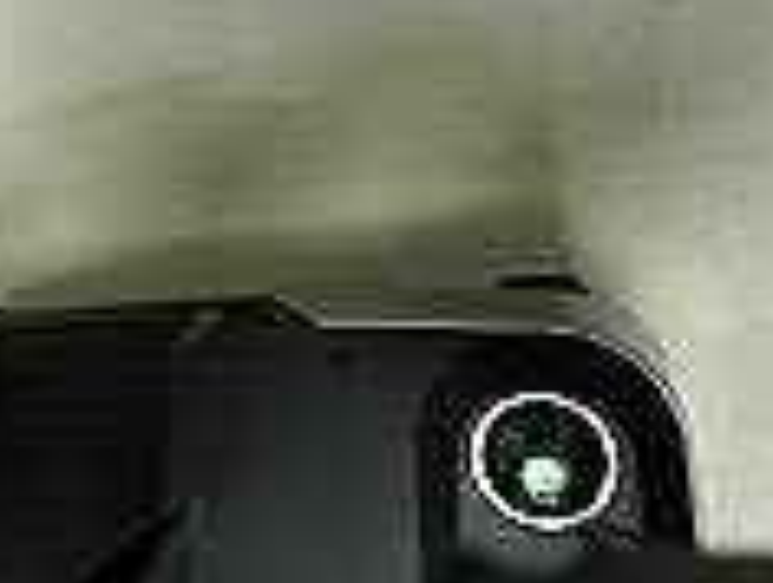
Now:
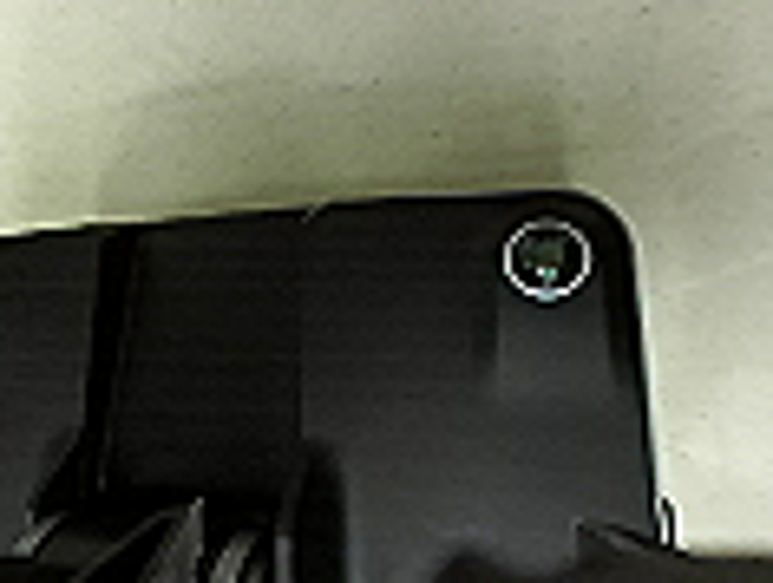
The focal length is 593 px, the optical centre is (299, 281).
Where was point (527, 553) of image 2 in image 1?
out of view
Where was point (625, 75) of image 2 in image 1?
[644, 90]
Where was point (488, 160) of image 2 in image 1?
[464, 204]
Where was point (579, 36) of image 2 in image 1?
[582, 37]
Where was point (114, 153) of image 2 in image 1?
[3, 191]
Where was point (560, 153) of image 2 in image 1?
[560, 197]
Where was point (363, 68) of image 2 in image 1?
[303, 82]
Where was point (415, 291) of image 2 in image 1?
[333, 493]
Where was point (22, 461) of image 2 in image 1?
out of view
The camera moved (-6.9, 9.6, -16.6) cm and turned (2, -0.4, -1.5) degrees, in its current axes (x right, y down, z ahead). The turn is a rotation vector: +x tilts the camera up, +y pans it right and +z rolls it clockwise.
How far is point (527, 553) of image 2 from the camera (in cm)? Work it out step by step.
In image 1: out of view, so can't triangulate
Estimated depth ≈ 37.9 cm
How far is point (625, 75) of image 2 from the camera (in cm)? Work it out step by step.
In image 1: (644, 90)
Lens distortion: small
Without the rotation = (644, 90) rotated by (-2, 0.4, 1.5) degrees = (651, 121)
Disparity in y = 121 - 75 = 46 px
Pixels from centre = 121 - 281 = -160 px
Depth = (focal length * move down - pixels from centre * move ahead) / disparity = (593 * 9.6 - (-160) * (-16.6)) / 46 = (5692.8 - 2656) / 46 = 3036.8 / 46 = 66.0 cm
